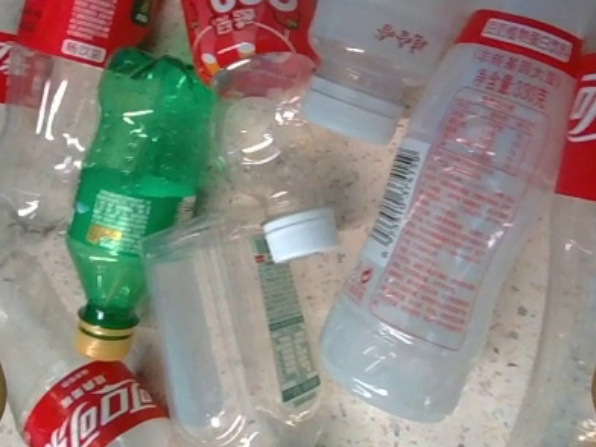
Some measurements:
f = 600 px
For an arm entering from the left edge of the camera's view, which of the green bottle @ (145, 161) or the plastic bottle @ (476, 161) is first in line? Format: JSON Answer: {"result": "the green bottle"}
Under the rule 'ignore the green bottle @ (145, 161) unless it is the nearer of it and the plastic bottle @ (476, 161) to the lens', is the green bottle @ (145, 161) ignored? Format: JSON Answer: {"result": "yes"}
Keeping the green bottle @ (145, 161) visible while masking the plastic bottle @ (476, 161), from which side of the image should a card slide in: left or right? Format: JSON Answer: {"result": "right"}
